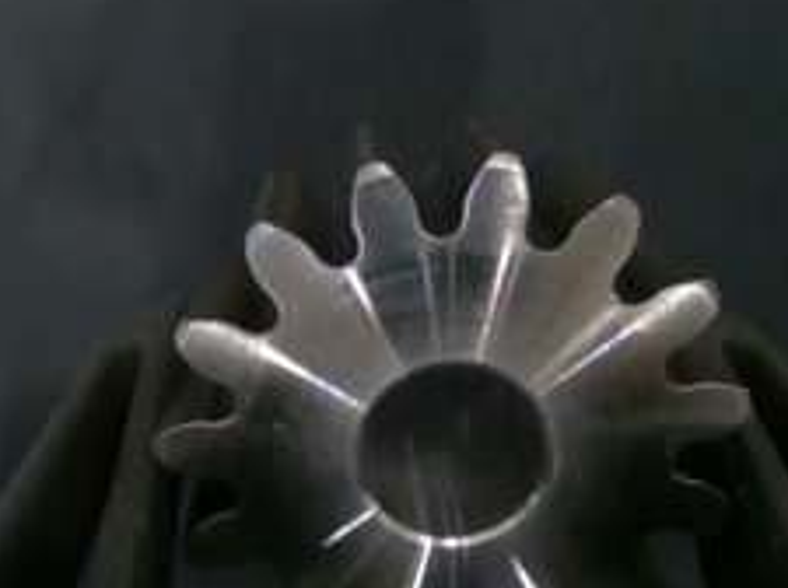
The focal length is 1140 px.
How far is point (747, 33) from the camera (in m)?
0.156
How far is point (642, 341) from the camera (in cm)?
9.2
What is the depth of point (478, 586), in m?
0.095
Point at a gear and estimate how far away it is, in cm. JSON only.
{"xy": [446, 446], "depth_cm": 9.4}
